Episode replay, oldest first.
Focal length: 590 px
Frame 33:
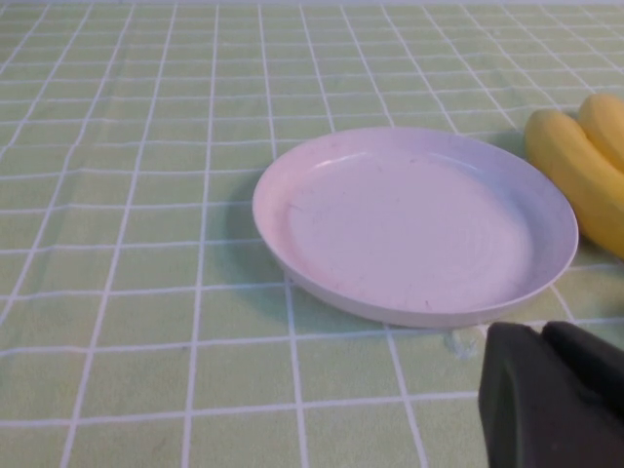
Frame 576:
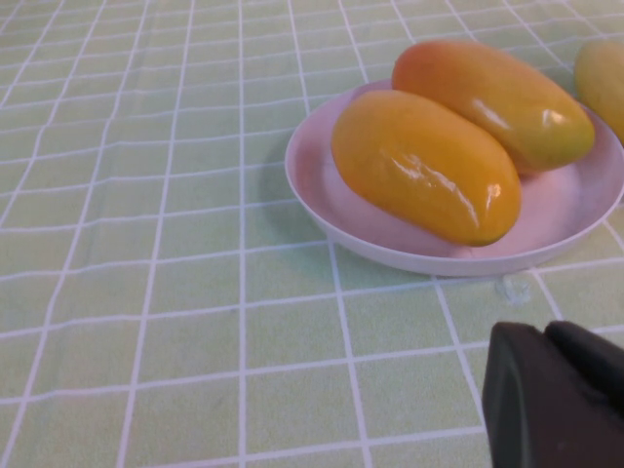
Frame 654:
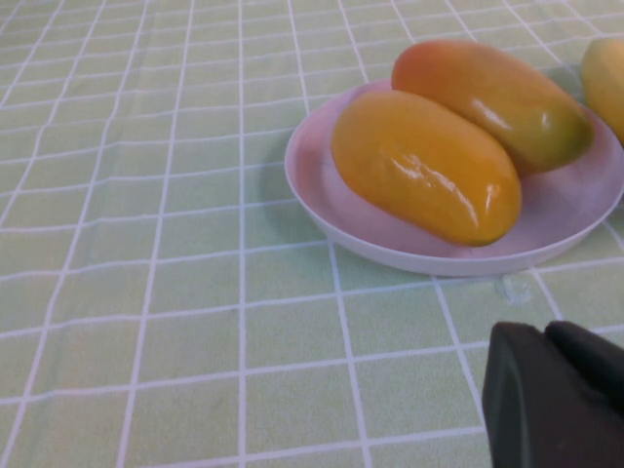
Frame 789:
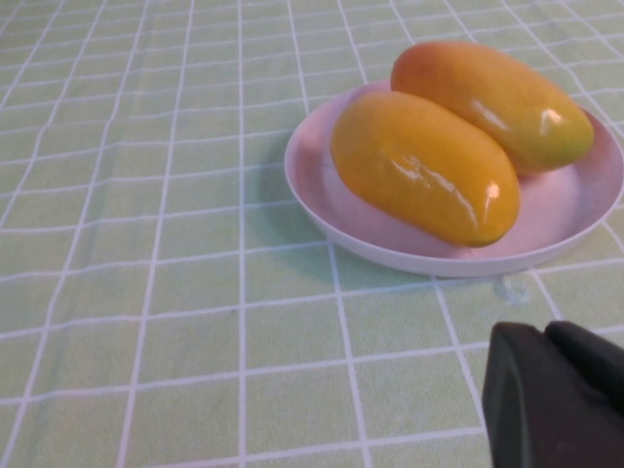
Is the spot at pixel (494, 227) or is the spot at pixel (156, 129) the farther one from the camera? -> the spot at pixel (156, 129)
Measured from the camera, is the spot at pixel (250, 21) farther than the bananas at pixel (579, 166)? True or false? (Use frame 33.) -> true
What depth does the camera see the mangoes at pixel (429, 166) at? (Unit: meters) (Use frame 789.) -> 0.281 metres
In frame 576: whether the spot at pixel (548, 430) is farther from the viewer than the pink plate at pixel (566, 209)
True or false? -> false
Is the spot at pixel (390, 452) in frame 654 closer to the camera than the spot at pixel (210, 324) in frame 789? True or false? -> true
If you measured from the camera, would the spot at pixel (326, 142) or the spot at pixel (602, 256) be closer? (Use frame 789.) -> the spot at pixel (602, 256)
